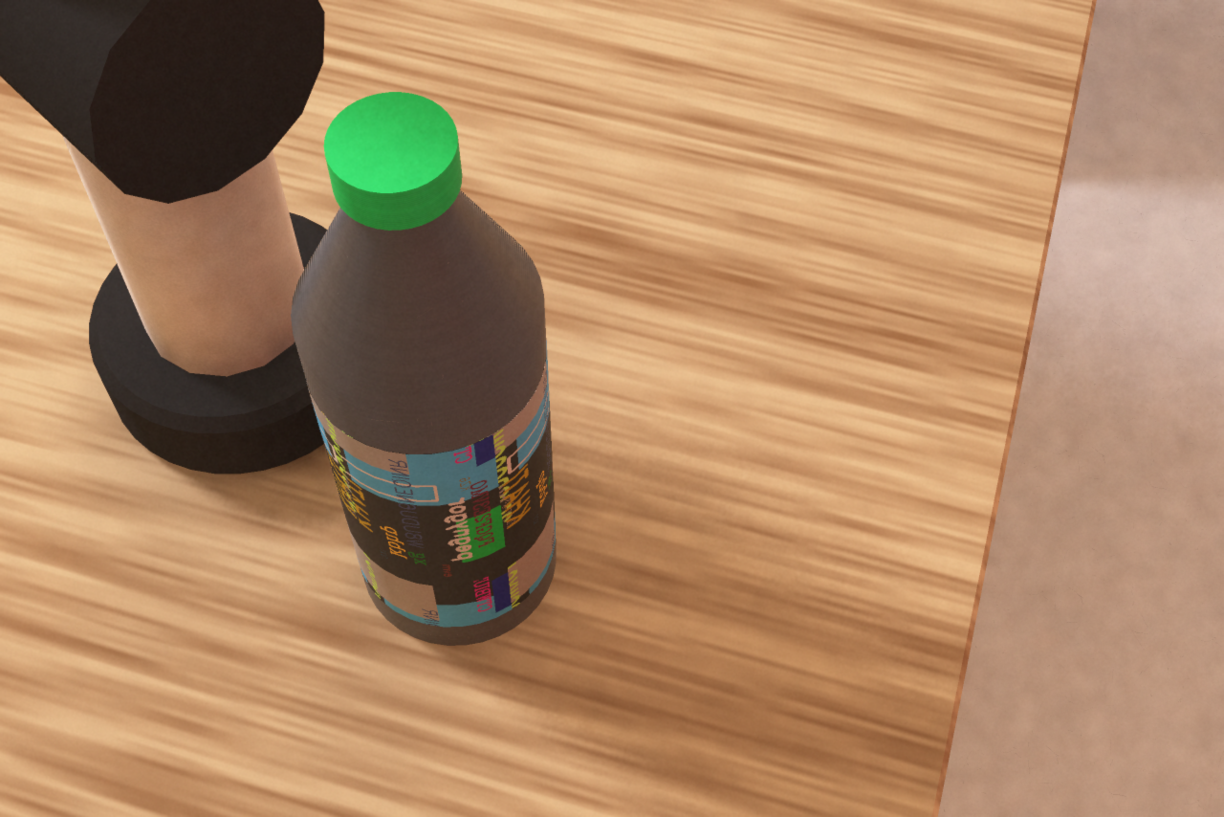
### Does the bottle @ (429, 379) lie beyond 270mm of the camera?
yep

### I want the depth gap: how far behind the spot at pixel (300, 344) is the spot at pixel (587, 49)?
From the camera, the spot at pixel (587, 49) is more distant than the spot at pixel (300, 344) by 256mm.

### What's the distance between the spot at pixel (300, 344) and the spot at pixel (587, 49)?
The spot at pixel (300, 344) and the spot at pixel (587, 49) sit about 297mm from each other.

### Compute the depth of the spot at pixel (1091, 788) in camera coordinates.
The camera's distance to the spot at pixel (1091, 788) comes out to 1297mm.

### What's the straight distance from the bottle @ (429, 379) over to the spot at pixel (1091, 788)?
The estimated distance from the spot at pixel (1091, 788) to the bottle @ (429, 379) is 1069mm.

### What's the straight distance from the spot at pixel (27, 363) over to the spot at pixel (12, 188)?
Taking depth into account, the spot at pixel (27, 363) and the spot at pixel (12, 188) are 84mm apart.

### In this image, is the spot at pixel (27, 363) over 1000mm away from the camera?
nope

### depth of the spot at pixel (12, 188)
From the lens, the spot at pixel (12, 188) is about 606mm away.

